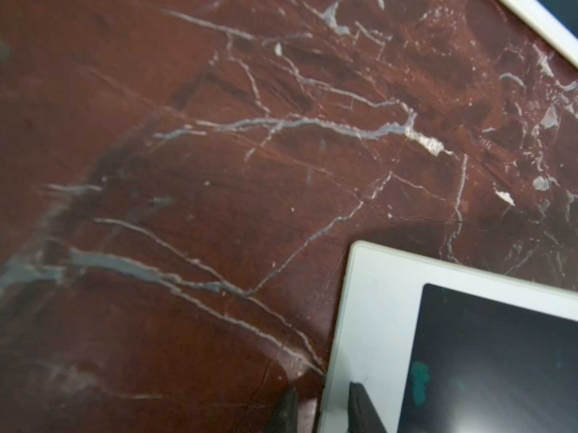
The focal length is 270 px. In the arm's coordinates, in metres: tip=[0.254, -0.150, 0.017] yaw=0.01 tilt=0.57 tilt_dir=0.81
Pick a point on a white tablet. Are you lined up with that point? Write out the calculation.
White tablet: pixel (488, 403)
Going straight down, the gripper lands at: (319, 391)
Offset right in the picture ≈ 0.052 m
Offset up in the picture ≈ -0.002 m
Picture right, in the arm's axes = (cos(yaw), sin(yaw)) = (cos(0.01), sin(0.01)) = (1.000, 0.010)
Picture up, in the arm's axes = (-sin(yaw), cos(yaw)) = (-0.010, 1.000)
Move = offset right * picture right + offset up * picture up = 0.052 * (1.000, 0.010) + (-0.002) * (-0.010, 1.000) = (0.052, -0.001) m
Goal = tip + move = (0.254, -0.150) + (0.052, -0.001) = (0.306, -0.151) m
Length of the move = sqrt(0.052^2 + (-0.001)^2) = 0.052 m
Lined up (within 0.02 m)? 0.052 >= 0.02, so no
